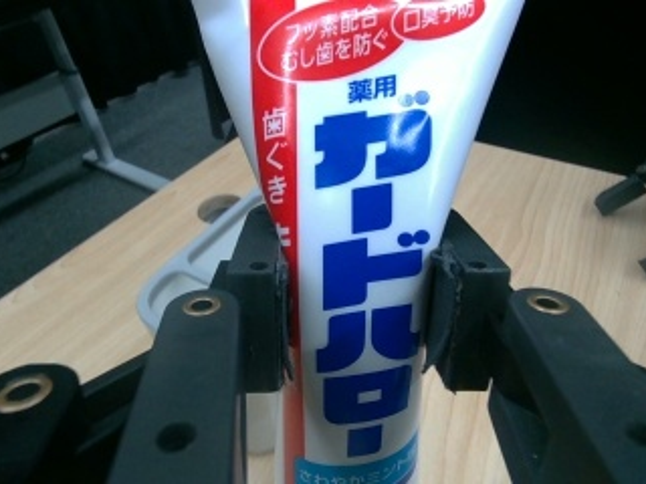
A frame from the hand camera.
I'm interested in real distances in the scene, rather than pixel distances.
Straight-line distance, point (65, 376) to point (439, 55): 3 in.
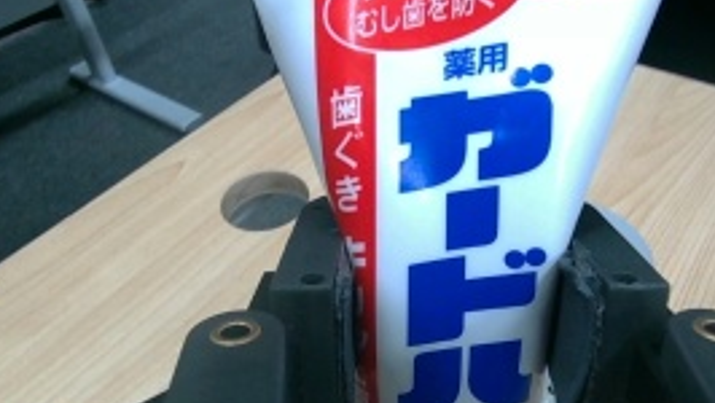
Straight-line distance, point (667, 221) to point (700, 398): 11 in.
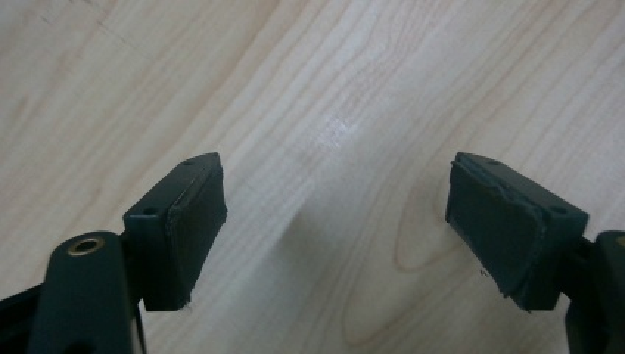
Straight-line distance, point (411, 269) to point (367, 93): 3 in.
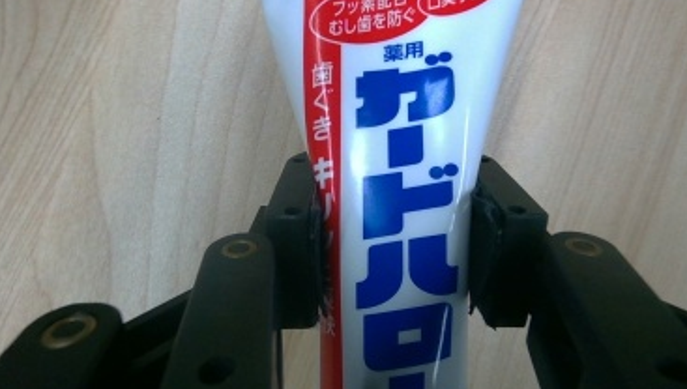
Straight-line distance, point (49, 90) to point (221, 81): 2 in.
